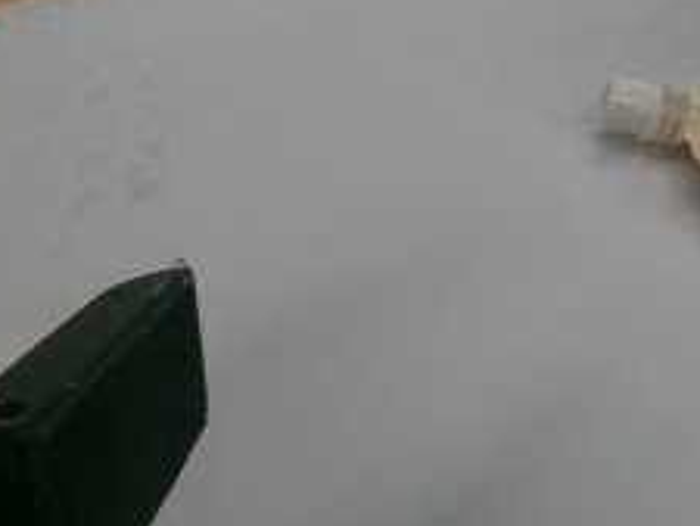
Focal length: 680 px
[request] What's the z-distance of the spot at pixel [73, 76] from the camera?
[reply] ~11.9 inches.
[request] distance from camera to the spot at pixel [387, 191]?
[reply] ~8.9 inches.
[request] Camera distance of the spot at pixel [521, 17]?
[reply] ~11.3 inches.
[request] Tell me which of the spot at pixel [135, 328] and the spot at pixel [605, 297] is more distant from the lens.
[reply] The spot at pixel [605, 297].
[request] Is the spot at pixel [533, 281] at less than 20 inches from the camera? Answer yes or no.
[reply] Yes.
